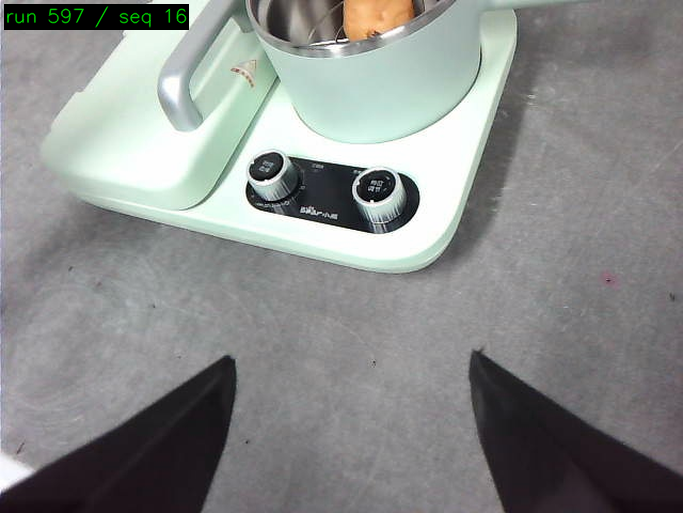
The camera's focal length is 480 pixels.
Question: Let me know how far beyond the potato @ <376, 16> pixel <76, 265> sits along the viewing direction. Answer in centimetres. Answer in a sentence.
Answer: Along the depth axis, pixel <76, 265> lies beyond the potato @ <376, 16> by 12.3 cm.

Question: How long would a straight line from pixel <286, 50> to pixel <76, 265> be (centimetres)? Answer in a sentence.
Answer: Between pixel <286, 50> and pixel <76, 265>, the distance is 29.3 cm.

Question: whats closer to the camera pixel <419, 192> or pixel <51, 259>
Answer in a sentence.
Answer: When pixel <419, 192> and pixel <51, 259> are compared by distance to the camera, the closer is pixel <419, 192>.

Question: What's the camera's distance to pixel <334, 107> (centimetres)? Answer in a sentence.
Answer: Along the camera's viewing axis, pixel <334, 107> is 33.4 cm out.

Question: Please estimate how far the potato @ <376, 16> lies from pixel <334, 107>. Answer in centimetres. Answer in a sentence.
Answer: Pixel <334, 107> lies at a distance from the potato @ <376, 16> of about 6.6 cm.

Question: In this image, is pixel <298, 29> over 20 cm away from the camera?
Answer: Yes

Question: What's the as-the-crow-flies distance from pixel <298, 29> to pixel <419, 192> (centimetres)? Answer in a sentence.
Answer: distance from pixel <298, 29> to pixel <419, 192> is roughly 15.3 cm

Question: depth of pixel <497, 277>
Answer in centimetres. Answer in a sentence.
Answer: Pixel <497, 277> is at a depth of 34.1 cm.

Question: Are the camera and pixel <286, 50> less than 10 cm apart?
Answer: No

